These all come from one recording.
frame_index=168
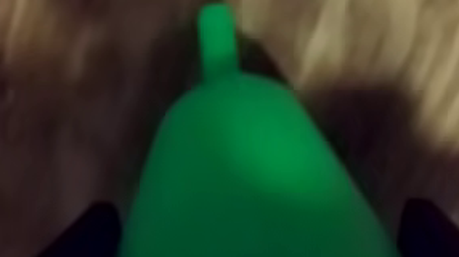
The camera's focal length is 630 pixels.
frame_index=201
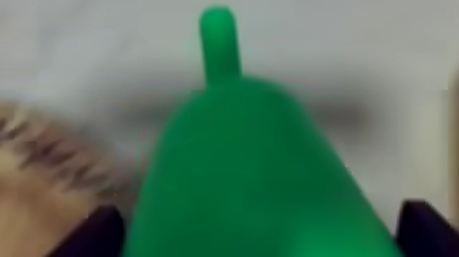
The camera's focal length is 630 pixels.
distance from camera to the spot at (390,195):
35.9 cm
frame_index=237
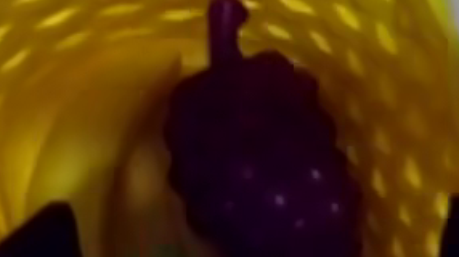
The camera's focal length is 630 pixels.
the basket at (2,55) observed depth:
20.2 cm
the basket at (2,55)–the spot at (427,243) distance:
16.0 cm
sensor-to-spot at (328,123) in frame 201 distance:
36.8 cm
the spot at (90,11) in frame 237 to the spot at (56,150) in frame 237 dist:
5.9 cm
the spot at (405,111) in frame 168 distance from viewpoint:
13.5 cm
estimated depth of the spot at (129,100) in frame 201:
37.5 cm
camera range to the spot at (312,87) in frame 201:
37.1 cm
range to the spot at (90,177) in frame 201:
35.8 cm
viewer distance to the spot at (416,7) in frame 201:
37.7 cm
